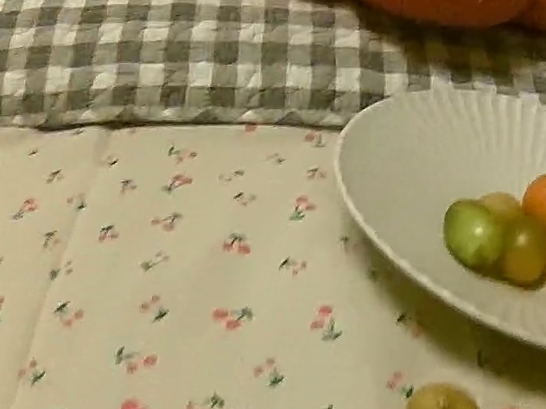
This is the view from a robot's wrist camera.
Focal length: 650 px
With sorted(objs, key=lambda o: -o.x), would the green fruit @ (472,231) appear before or after a detection at the image's centre column? Before
The white ribbed plate @ (421,145) would linger in the frame longest under a pan in which direction, left or right? Right
